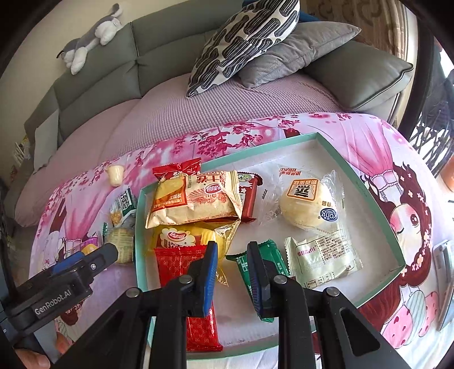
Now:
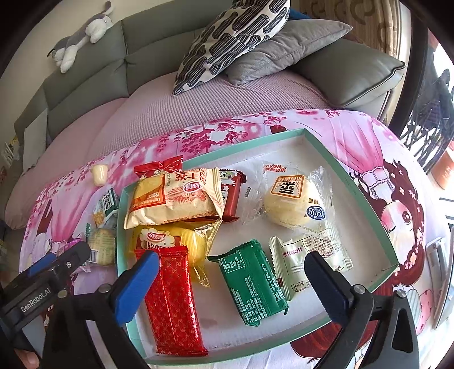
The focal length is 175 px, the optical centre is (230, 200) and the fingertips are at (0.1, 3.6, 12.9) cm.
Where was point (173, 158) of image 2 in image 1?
[191, 161]
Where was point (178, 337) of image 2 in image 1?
[195, 333]
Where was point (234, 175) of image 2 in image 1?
[251, 177]
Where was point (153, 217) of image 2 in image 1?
[174, 217]
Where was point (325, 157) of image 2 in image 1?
[337, 161]
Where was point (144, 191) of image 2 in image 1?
[165, 192]
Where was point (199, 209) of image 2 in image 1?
[219, 210]
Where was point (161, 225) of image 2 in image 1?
[182, 225]
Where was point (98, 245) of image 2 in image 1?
[116, 244]
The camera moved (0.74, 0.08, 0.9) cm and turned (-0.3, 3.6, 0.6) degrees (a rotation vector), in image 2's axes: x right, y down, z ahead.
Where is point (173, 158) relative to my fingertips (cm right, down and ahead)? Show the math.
Same point in image 1: (191, 161)
Lens distortion: small
With the camera's turn undone = (191, 161) rotated by (0.3, -3.6, -0.6) degrees = (179, 160)
Parallax in x = 179 - 173 = 6 px, too small to triangulate
Depth by eye ≈ 21.9 cm
Right of the camera ≈ -7.6 cm
Down from the camera ≈ -5.5 cm
From the fingertips = (right, down, depth) - fingertips = (-7.6, -5.5, 21.9) - (0.1, 3.6, 12.9) = (-7.7, -9.1, 9.0) cm
Between the fingers? no
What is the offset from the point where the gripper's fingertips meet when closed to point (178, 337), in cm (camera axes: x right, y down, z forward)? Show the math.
Same point in image 1: (195, 333)
Lens distortion: too large to triangulate
Depth by eye ≈ 12.5 cm
Right of the camera ≈ -4.9 cm
Down from the camera ≈ 13.2 cm
From the fingertips = (right, down, depth) - fingertips = (-4.9, 13.2, 12.5) - (0.1, 3.6, 12.9) = (-5.0, 9.6, -0.4) cm
Between the fingers? no
